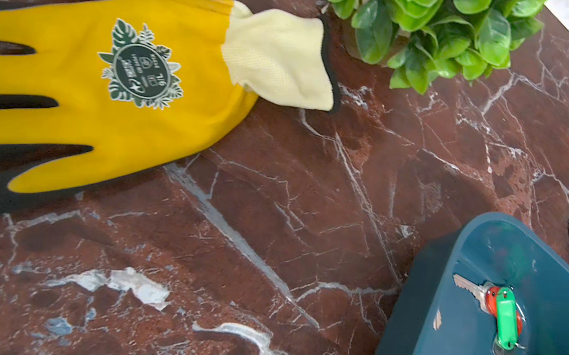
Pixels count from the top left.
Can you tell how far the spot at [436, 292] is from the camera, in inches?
7.3

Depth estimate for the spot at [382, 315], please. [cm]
24.1

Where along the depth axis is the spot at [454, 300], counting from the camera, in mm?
256

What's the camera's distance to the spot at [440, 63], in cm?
19.3

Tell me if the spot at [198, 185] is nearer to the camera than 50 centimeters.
Yes

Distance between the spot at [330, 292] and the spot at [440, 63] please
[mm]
157

